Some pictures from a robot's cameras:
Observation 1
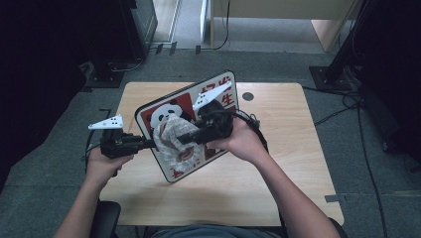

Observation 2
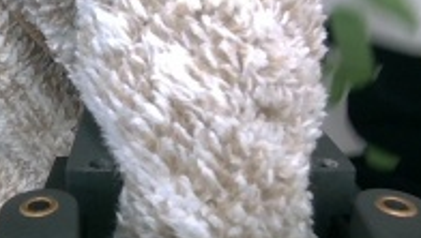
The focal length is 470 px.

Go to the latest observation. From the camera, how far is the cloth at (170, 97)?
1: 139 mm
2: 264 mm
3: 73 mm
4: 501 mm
3
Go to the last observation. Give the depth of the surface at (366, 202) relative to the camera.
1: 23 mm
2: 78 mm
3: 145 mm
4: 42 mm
2
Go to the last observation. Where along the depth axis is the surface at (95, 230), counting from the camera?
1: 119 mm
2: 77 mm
2
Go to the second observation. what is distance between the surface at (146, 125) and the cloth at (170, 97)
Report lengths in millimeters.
6 mm.
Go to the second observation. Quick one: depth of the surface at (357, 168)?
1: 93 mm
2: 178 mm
2
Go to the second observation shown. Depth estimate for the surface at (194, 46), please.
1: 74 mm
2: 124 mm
1
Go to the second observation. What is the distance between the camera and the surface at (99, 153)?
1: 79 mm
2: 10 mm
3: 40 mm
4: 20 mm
1
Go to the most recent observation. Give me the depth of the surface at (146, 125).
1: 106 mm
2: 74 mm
2
